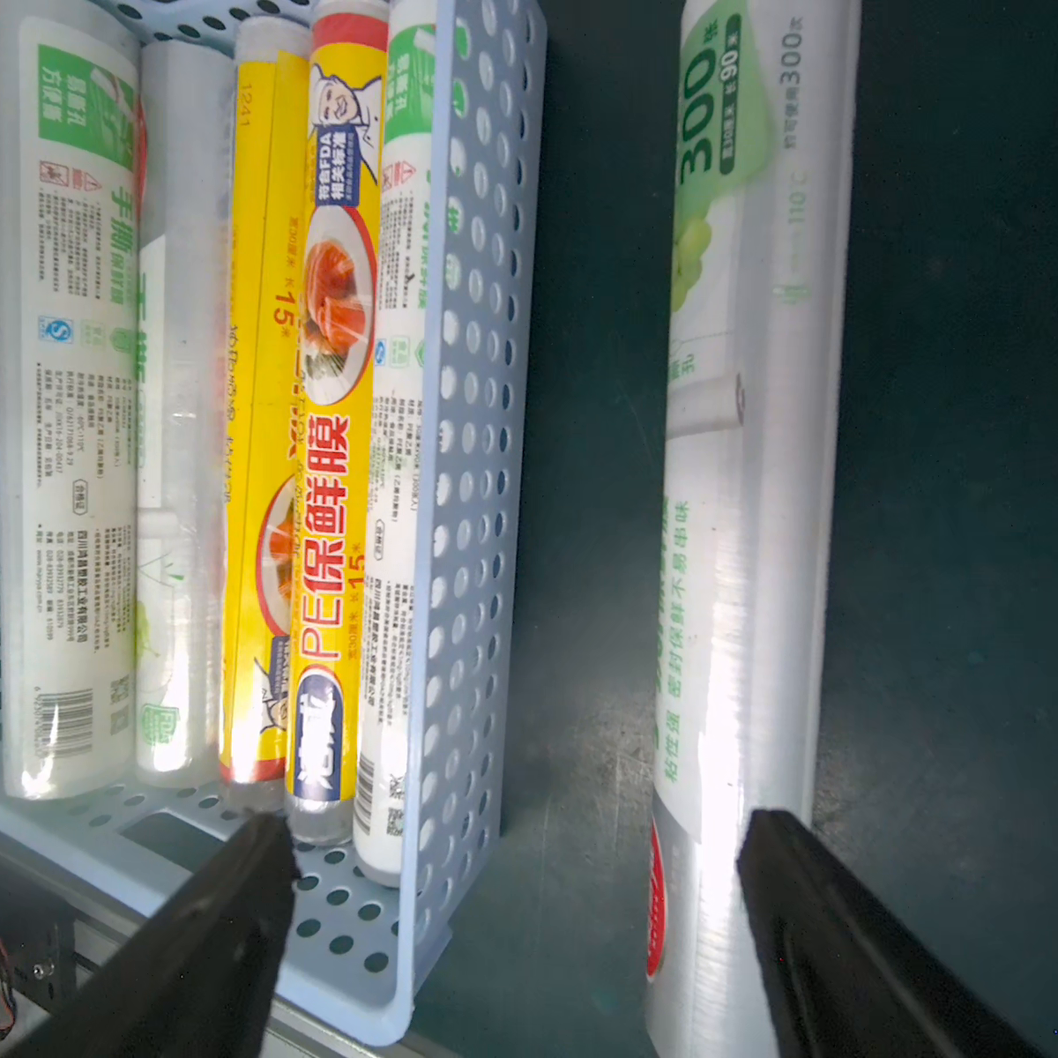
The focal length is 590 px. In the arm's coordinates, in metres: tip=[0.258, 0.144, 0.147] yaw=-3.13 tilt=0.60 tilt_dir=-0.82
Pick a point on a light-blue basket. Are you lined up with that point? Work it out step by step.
Light-blue basket: at (367, 945)
Where the gripper would land if lowered straight down: (650, 687)
Error right in the picture ~ -0.089 m
Error up in the picture ~ -0.088 m
Picture right, in the arm's axes = (cos(yaw), sin(yaw)) = (cos(-3.13), sin(-3.13)) = (-1.000, -0.012)
Picture up, in the arm's axes = (-sin(yaw), cos(yaw)) = (0.012, -1.000)
Move = error right * picture right + error up * picture up = -0.089 * (-1.000, -0.012) + (-0.088) * (0.012, -1.000) = (0.088, 0.089) m
Goal = tip + move = (0.258, 0.144) + (0.088, 0.089) = (0.346, 0.233) m
Distance to move = sqrt(0.088**2 + 0.089**2) = 0.125 m
Lined up (within 0.02 m)? 0.125 >= 0.02, so no
